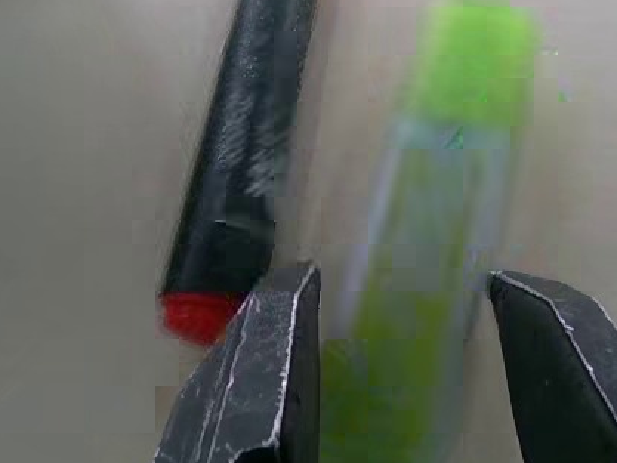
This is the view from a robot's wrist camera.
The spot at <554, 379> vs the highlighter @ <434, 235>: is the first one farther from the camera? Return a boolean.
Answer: False
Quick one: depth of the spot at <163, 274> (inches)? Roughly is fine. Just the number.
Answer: 4
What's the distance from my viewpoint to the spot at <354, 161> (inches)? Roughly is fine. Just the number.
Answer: 5
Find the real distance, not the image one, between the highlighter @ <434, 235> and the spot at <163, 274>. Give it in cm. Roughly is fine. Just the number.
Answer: 5
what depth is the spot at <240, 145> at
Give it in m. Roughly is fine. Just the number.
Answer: 0.11
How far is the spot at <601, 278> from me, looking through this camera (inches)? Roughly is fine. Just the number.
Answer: 4
